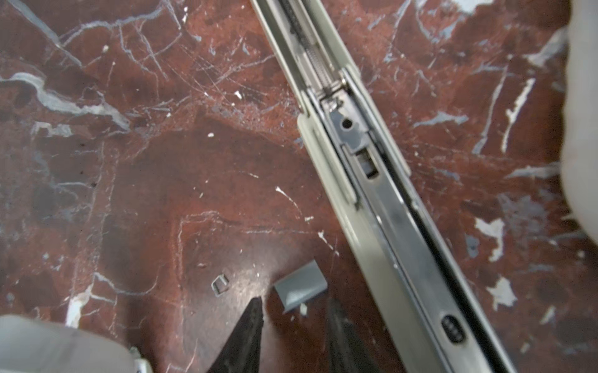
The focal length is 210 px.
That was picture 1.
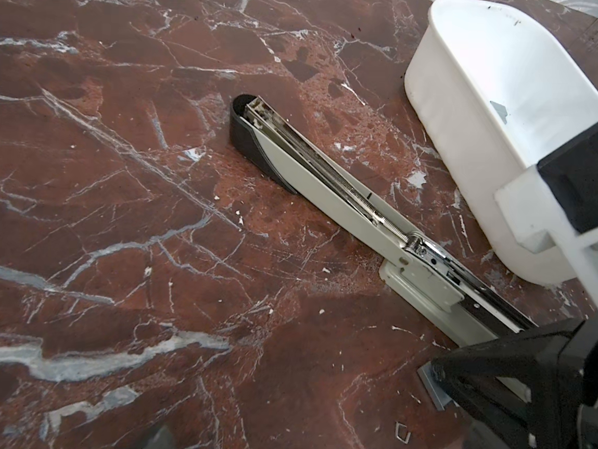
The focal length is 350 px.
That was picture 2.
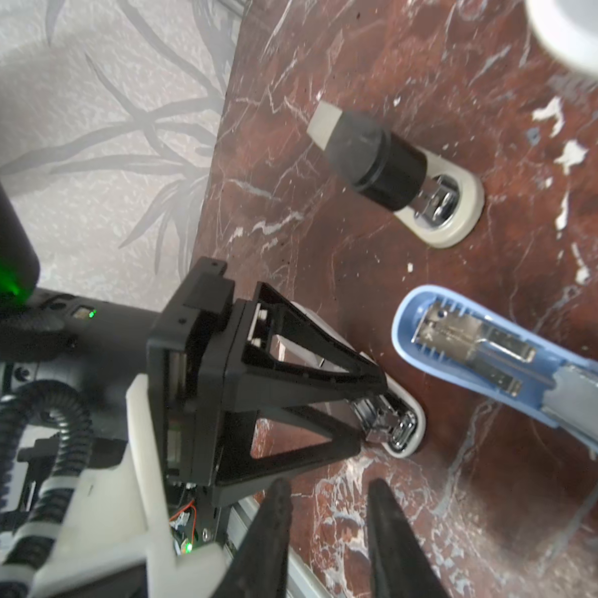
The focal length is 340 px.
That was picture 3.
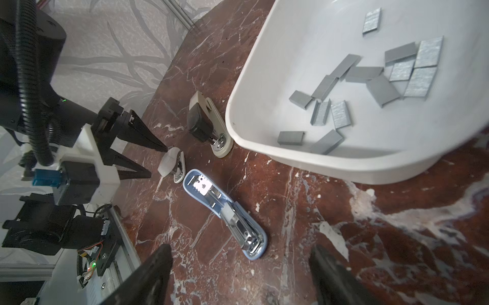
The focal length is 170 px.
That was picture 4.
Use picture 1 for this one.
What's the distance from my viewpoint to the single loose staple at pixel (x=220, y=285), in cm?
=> 11.0 centimetres
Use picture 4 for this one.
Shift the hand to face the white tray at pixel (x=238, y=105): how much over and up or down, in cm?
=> 0.3 centimetres to the right, 4.9 centimetres up
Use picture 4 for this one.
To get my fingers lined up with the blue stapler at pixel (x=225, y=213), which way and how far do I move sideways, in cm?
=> 1.2 centimetres to the left
